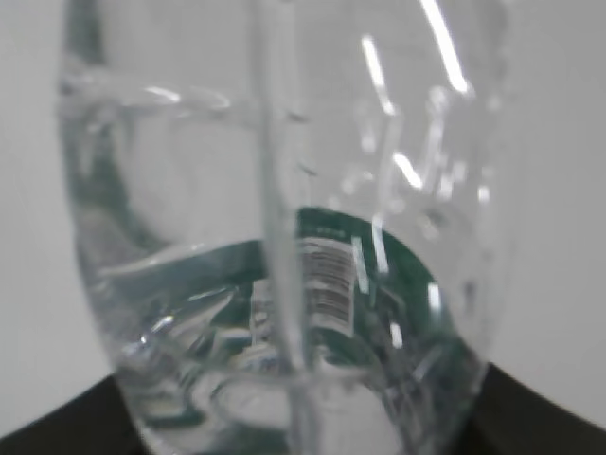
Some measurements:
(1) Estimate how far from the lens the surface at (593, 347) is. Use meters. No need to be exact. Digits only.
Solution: 0.26
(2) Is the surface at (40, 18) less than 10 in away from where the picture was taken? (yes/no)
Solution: No.
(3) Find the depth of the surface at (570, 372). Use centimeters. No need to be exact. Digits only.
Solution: 27
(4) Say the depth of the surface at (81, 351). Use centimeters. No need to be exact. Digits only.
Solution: 37
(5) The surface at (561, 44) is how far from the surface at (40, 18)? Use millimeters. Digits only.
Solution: 381
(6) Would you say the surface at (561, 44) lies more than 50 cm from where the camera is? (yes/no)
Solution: No.
